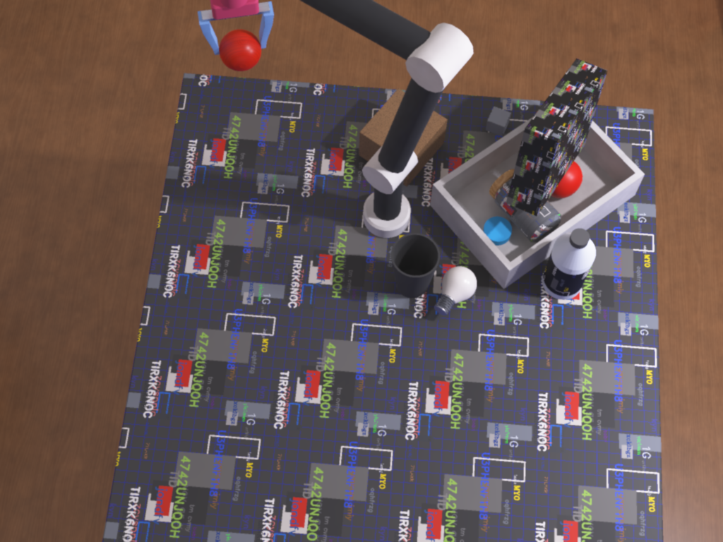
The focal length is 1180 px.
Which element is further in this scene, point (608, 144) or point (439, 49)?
point (608, 144)

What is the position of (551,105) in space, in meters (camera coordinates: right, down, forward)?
(0.298, -0.260, 1.859)

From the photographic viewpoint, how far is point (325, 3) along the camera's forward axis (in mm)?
1587

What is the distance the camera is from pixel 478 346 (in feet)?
6.408

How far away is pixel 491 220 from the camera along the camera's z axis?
203.0 centimetres

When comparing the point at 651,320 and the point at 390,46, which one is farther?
the point at 651,320

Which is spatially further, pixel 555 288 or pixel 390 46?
pixel 555 288

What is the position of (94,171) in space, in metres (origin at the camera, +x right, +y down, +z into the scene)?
(-0.684, -0.256, 3.030)

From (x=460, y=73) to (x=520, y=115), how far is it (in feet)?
3.467

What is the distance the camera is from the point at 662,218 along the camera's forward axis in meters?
2.993

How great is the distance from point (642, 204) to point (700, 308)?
2.998ft

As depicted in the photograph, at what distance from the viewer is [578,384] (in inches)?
75.90

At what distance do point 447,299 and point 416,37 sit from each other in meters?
0.542

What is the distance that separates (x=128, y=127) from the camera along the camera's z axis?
3.086 m

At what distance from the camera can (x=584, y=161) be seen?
209.8 centimetres

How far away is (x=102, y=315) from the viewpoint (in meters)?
2.864

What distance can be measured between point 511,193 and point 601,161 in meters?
0.256
